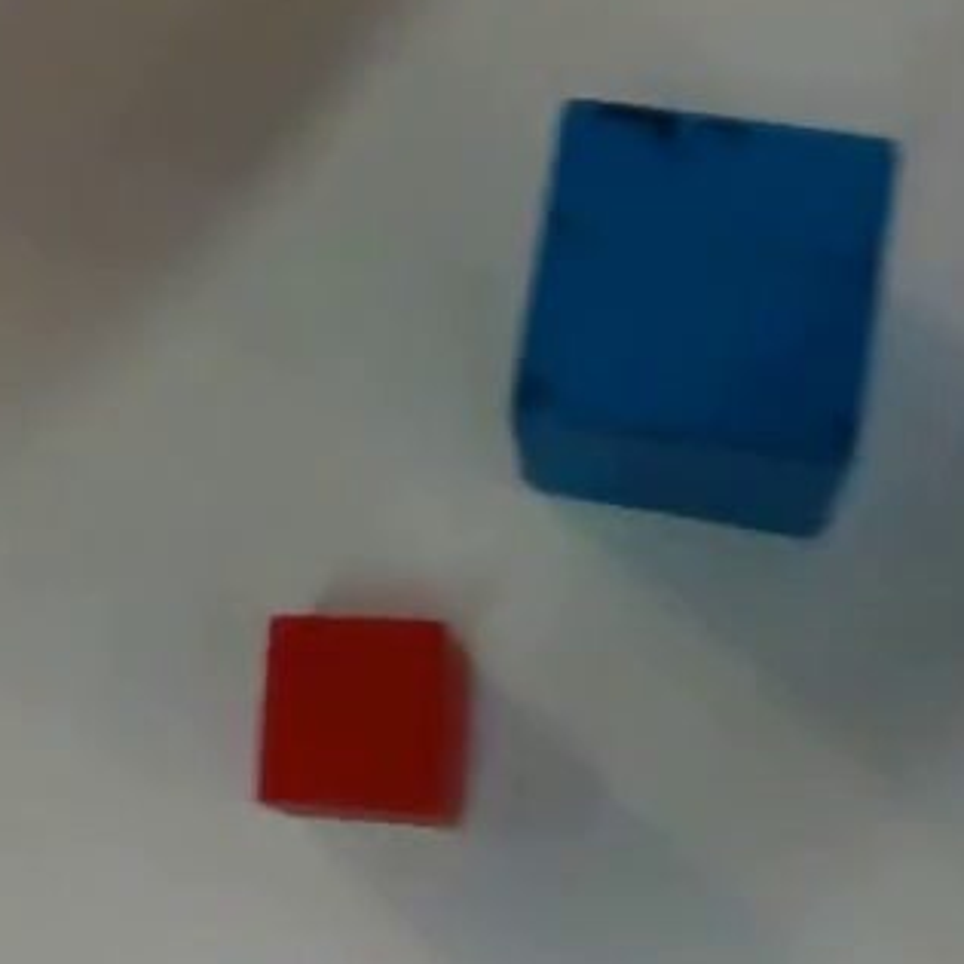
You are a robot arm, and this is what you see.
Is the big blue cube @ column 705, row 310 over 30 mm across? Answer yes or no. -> Yes.
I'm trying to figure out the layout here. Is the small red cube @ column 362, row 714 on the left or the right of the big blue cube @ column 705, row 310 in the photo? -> left
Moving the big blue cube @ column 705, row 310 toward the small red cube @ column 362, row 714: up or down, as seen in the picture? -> down
